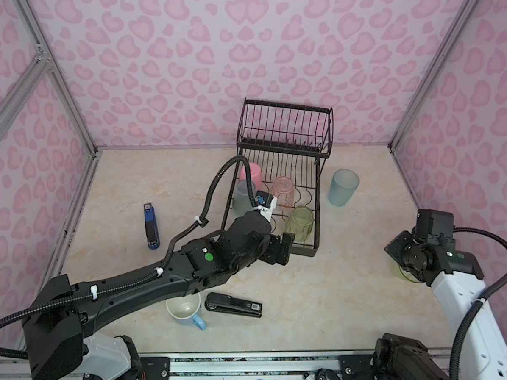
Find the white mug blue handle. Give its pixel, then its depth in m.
(184, 311), 0.839 m
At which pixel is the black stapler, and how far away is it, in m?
(215, 301), 0.806 m
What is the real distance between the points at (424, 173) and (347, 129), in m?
0.30
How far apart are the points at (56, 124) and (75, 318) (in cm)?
81.4
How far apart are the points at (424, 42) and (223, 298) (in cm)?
94.7
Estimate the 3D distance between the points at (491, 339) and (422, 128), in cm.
83.7
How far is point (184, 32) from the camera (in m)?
0.93
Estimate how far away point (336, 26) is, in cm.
92.6
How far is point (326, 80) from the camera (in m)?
1.05
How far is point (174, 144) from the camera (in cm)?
125.8
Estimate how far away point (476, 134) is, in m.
0.88
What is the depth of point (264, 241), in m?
0.56
